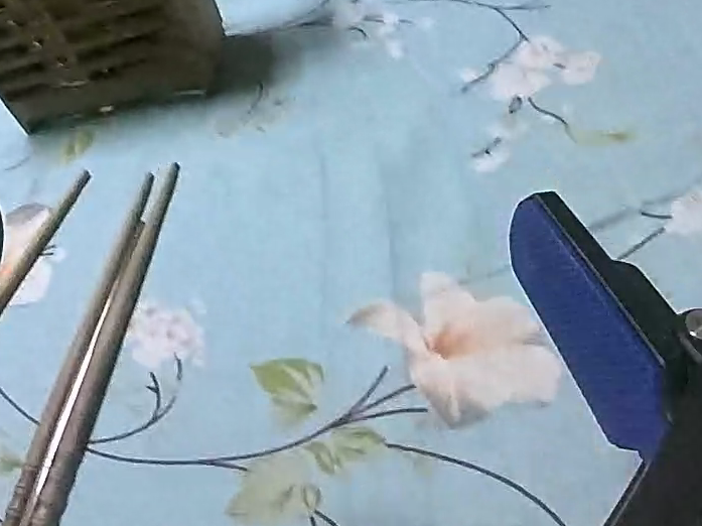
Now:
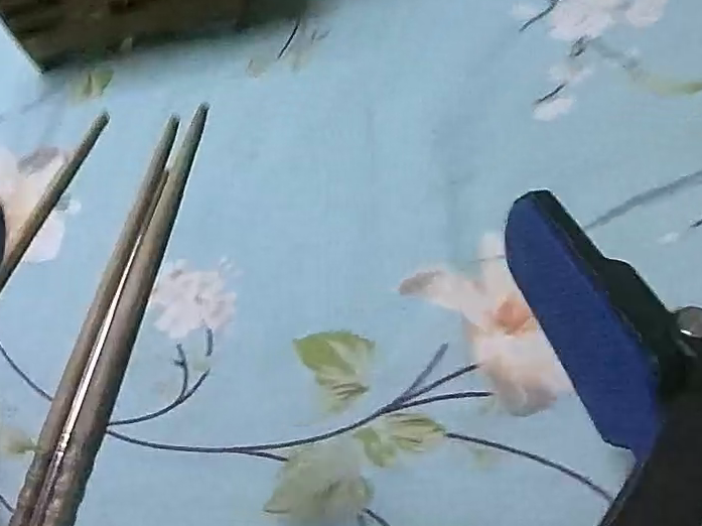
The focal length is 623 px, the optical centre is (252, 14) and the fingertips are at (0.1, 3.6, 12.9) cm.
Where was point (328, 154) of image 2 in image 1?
[286, 206]
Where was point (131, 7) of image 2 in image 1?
[110, 76]
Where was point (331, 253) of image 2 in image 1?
[287, 291]
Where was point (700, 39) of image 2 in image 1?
[629, 93]
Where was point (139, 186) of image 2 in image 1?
[117, 236]
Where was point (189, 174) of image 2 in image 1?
[163, 224]
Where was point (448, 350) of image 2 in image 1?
[389, 372]
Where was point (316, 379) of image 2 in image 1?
[273, 400]
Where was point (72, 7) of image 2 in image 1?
[56, 75]
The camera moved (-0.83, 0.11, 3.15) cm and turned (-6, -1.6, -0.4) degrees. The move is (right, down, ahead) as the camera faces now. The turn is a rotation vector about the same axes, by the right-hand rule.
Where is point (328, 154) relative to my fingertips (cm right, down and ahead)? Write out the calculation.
Match in image 1: (286, 206)
Lens distortion: small
Corrected for the turn = (286, 206) rotated by (6, 1.6, 0.4) degrees = (301, 137)
Shift in x = 301 - 328 = -27 px
Pixels from centre = 301 - 252 = 49 px
Depth = (focal length · move right - pixels from centre · move ahead) / shift = (623 · (-0.83) - 49 · 3.15) / (-27) = (-517.09 - 154.35) / (-27) = -671.44 / (-27) = 24.9 cm
Right of the camera = (x - centre x) · depth / focal length = (328 - 252) · 24.9 / 623 = 3.0 cm
Down from the camera = (y - centre y) · depth / focal length = (154 - 14) · 24.9 / 623 = 5.6 cm
From the fingertips = (right, down, depth) - fingertips = (3.0, 5.6, 24.9) - (0.1, 3.6, 12.9) = (2.9, 2.0, 12.0) cm
Would the fingertips close on that exact spot? no
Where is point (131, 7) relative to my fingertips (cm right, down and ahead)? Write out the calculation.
Match in image 1: (110, 76)
Lens distortion: small
Corrected for the turn = (110, 76) rotated by (6, 1.6, 0.4) degrees = (129, 9)
Shift in x = 129 - 131 = -2 px, too small to triangulate
Depth ≈ 33.4 cm
Right of the camera = (x - centre x) · depth / focal length = (131 - 252) · 33.4 / 623 = -6.5 cm
Down from the camera = (y - centre y) · depth / focal length = (7 - 14) · 33.4 / 623 = -0.4 cm
From the fingertips = (right, down, depth) - fingertips = (-6.5, -0.4, 33.4) - (0.1, 3.6, 12.9) = (-6.6, -4.0, 20.5) cm
Would the fingertips close on that exact spot? no
